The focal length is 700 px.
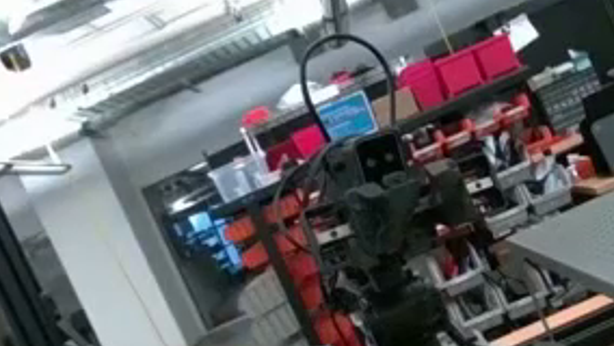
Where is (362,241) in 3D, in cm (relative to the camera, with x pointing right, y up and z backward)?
(4.7, -5.8, -58.8)

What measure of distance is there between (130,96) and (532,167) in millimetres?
3439

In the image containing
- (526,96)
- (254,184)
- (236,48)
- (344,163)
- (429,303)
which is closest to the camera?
(344,163)

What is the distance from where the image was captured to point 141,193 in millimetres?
5152

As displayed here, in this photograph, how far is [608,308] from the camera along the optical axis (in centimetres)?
76.0

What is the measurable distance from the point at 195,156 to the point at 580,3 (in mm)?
2800

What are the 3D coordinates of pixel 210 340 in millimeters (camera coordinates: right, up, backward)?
(-697, -1229, -5073)

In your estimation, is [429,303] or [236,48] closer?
[429,303]

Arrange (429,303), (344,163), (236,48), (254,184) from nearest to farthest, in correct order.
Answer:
(344,163) → (429,303) → (254,184) → (236,48)

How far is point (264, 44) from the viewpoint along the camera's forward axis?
5033 mm

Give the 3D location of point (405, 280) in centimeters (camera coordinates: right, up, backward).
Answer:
(10.4, -11.3, -72.3)

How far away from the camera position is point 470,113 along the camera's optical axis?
2.36 m

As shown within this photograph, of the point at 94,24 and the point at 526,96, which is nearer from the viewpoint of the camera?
the point at 526,96

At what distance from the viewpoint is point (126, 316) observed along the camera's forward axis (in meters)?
5.07

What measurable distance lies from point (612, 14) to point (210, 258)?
10.428 feet

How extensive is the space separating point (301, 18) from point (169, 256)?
191.7 centimetres

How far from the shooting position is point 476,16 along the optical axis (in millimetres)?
4796

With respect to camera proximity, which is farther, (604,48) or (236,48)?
(236,48)

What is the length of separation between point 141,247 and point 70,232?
1.707 ft

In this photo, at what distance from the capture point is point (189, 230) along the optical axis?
514.4 centimetres

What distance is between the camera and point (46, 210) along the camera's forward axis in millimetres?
5170

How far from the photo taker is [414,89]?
7.843 feet

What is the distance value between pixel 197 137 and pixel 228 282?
106.9cm
